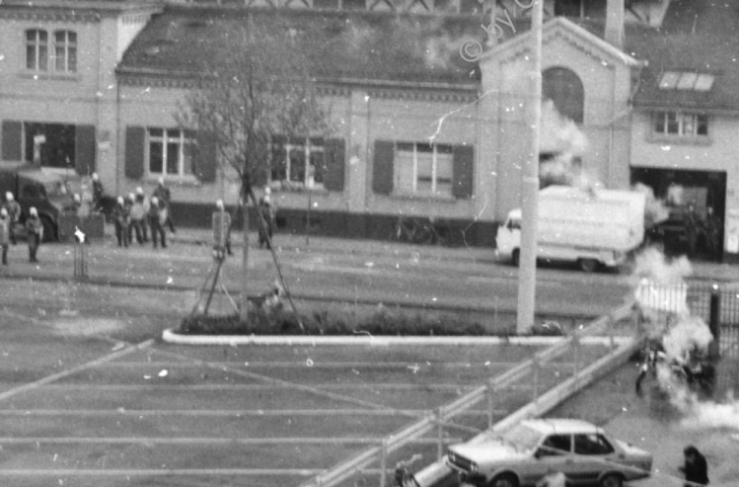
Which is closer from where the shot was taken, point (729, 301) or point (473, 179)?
point (729, 301)

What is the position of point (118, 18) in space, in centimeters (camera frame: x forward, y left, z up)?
(6653, 719, 648)

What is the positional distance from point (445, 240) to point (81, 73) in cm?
1224

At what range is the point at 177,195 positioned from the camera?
216 ft

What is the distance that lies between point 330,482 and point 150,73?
114 feet

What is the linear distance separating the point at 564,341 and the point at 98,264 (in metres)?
15.1

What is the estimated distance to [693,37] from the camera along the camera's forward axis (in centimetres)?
6266

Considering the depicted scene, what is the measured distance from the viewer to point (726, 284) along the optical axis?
175ft

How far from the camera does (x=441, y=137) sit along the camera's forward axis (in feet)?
206

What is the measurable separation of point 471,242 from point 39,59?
47.1ft

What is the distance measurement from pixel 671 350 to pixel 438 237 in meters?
19.7

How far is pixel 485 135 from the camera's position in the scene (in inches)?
2449

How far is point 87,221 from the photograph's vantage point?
6047 cm

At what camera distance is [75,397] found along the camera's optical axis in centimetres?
3901

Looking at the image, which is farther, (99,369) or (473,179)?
(473,179)

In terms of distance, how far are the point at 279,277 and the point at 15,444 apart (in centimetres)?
1321

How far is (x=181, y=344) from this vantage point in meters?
44.7

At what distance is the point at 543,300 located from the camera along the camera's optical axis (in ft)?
169

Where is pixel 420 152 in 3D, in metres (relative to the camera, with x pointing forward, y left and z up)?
(63.25, -1.43, 2.52)

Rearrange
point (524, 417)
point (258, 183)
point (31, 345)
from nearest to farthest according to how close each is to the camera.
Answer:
point (524, 417)
point (31, 345)
point (258, 183)

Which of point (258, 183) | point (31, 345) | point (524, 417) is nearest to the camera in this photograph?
point (524, 417)

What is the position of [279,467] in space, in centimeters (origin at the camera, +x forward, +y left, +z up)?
(3416, 134, -336)

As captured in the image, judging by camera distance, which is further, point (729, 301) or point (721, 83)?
point (721, 83)
